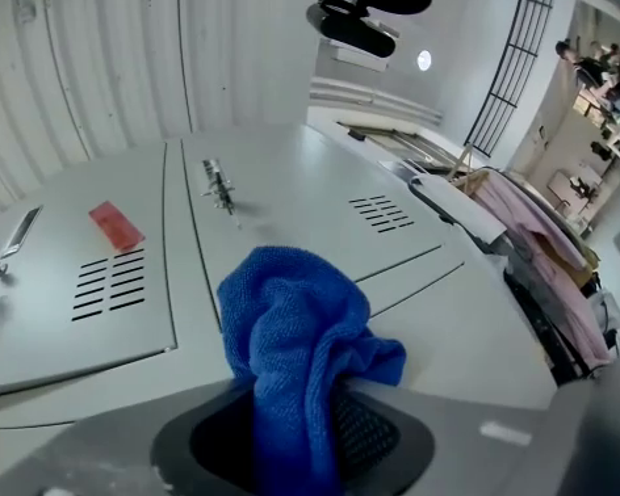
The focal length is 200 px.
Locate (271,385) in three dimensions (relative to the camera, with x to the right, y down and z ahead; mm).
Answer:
(-16, 59, 72)

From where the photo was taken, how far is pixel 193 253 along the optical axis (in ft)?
0.427

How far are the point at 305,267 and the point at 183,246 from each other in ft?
0.333

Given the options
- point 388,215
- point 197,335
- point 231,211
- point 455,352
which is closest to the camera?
point 197,335

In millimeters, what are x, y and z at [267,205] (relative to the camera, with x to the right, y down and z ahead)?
(-40, -41, 185)

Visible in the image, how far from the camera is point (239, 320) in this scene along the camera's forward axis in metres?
0.082

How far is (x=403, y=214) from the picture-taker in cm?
22.3

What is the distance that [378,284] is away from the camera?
5.84 inches

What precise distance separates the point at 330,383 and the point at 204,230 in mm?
142

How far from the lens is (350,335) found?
0.296 ft

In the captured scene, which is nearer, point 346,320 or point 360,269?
point 346,320

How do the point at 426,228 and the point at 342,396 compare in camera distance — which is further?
the point at 426,228

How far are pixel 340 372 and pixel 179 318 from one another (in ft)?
0.319

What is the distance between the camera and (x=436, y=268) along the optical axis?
176 millimetres

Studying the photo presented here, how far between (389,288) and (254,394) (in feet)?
0.393

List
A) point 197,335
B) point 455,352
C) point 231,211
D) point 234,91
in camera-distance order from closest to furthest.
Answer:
point 197,335 < point 455,352 < point 231,211 < point 234,91

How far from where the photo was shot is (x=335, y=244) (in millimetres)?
167

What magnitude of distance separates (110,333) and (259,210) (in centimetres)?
15.0

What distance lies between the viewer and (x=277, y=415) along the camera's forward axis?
0.222 ft

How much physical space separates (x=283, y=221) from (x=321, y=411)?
143 millimetres

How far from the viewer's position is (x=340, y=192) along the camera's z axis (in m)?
0.225

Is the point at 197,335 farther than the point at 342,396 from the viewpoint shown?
Yes

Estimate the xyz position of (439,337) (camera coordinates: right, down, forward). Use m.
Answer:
(0.099, 0.064, 0.128)
